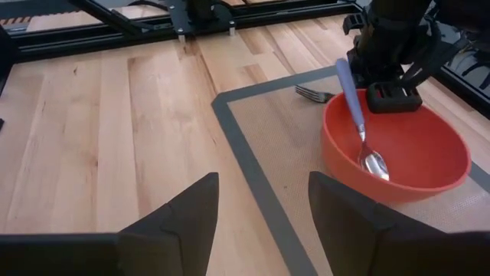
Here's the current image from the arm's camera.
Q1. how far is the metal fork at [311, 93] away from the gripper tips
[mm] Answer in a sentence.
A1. The Euclidean distance from the gripper fingertips to the metal fork at [311, 93] is 330 mm.

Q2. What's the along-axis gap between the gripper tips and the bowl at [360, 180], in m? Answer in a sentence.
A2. Along the gripper's pointing direction, the bowl at [360, 180] lies ahead of the fingertips by 0.116 m.

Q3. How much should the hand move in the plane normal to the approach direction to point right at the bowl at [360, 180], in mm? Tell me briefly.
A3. It's 103 mm right and 66 mm down.

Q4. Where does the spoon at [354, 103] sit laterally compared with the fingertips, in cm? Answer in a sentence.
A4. Lining my fingers up with the spoon at [354, 103] takes a sideways move of 11.9 cm right.

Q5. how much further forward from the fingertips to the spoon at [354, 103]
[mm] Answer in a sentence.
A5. Looking down the gripper's axis, the fingertips are behind the spoon at [354, 103] by 191 mm.

